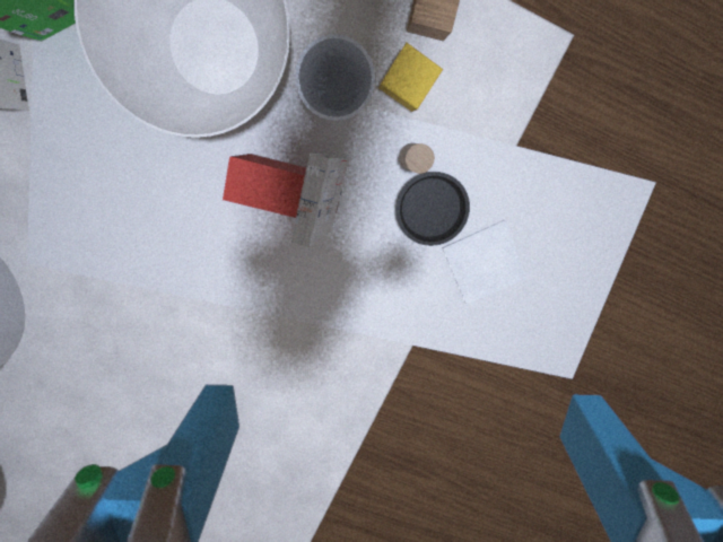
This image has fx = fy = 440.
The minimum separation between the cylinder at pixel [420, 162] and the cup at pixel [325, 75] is 6.0 cm.
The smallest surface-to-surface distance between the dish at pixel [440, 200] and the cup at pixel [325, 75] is 9.4 cm.
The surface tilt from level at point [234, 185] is 0 degrees.
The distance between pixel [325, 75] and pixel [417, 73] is 9.7 cm.
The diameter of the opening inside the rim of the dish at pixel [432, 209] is 7.4 cm.
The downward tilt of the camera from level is 73 degrees.
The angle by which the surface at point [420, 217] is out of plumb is 90 degrees.
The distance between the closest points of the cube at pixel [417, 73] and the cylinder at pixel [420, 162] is 3.2 cm.
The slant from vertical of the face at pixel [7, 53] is 0 degrees.
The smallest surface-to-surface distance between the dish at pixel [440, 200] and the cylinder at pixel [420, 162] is 0.6 cm.
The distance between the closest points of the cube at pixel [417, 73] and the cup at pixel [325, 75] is 1.4 cm.
